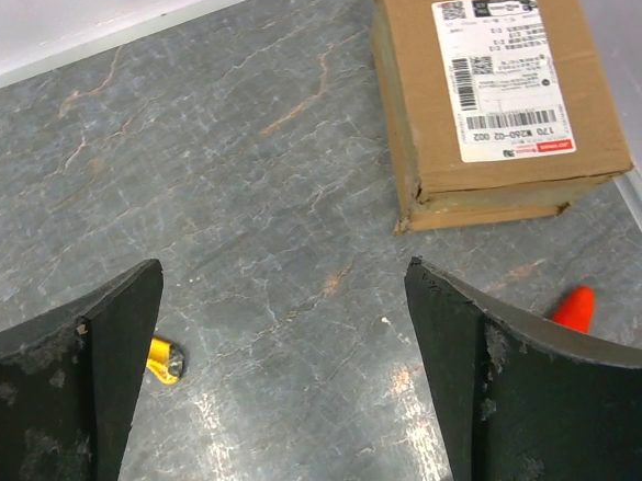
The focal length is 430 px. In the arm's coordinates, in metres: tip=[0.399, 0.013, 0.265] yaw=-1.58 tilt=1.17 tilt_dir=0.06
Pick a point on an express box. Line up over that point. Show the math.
Express box: at (493, 88)
Going straight down, the gripper lands at: (330, 315)
Gap right in the picture ~ 0.127 m
Gap up in the picture ~ 0.143 m
Picture right, in the arm's axes = (cos(yaw), sin(yaw)) = (cos(-1.58), sin(-1.58)) = (-0.009, -1.000)
Picture up, in the arm's axes = (-sin(yaw), cos(yaw)) = (1.000, -0.009)
Move = gap right * picture right + gap up * picture up = 0.127 * (-0.009, -1.000) + 0.143 * (1.000, -0.009) = (0.142, -0.128) m
Target = tip + move = (0.399, 0.013) + (0.142, -0.128) = (0.541, -0.115) m
Length of the move = sqrt(0.142**2 + (-0.128)**2) = 0.191 m
Lined up to begin with (within 0.02 m)? 0.191 >= 0.02, so no
